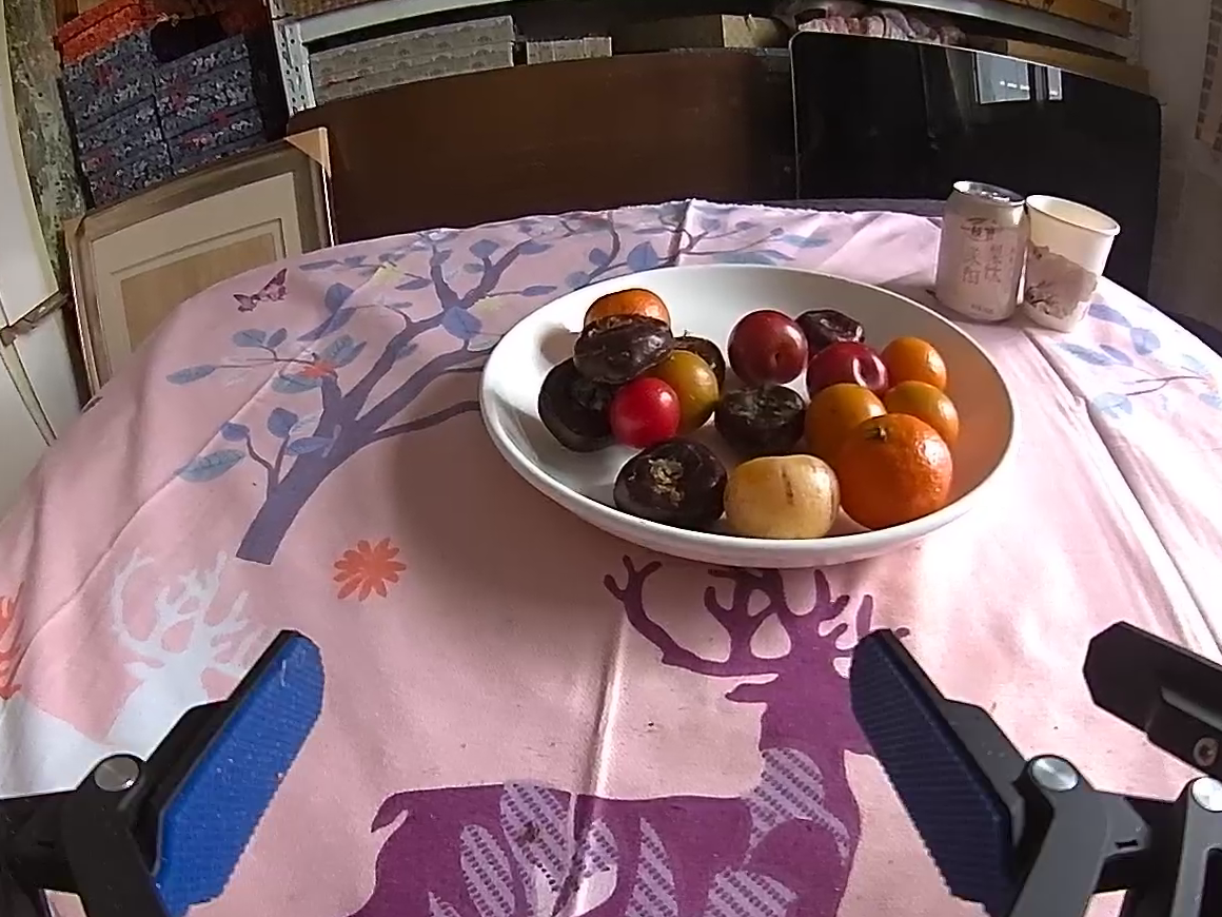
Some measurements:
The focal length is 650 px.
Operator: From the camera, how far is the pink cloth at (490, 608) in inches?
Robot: 9.2 inches
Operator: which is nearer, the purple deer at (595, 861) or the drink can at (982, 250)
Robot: the purple deer
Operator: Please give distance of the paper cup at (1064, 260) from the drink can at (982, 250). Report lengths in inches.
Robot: 2.5 inches
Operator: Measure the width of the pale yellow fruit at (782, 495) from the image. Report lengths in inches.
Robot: 1.1 inches
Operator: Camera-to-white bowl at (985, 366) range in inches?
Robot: 11.1 inches
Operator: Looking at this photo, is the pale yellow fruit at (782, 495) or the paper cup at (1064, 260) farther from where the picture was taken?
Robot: the paper cup
